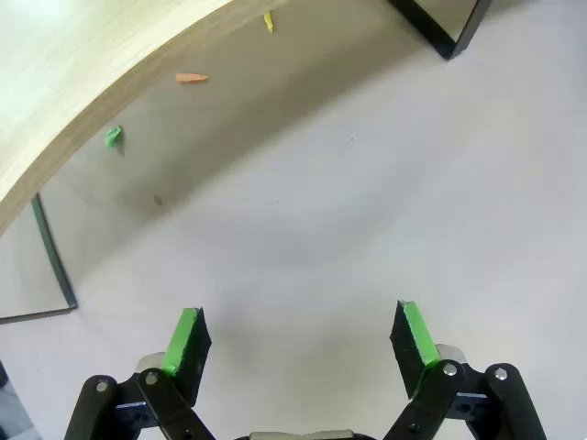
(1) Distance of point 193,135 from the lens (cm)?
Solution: Roughly 25.9 cm.
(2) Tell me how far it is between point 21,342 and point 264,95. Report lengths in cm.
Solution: Roughly 37.9 cm.
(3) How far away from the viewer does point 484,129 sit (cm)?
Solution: Roughly 22.8 cm.
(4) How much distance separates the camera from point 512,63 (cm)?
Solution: Roughly 22.7 cm.
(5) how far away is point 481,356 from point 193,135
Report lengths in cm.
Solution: Roughly 29.1 cm.
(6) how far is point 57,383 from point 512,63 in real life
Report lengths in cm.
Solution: Roughly 55.2 cm.
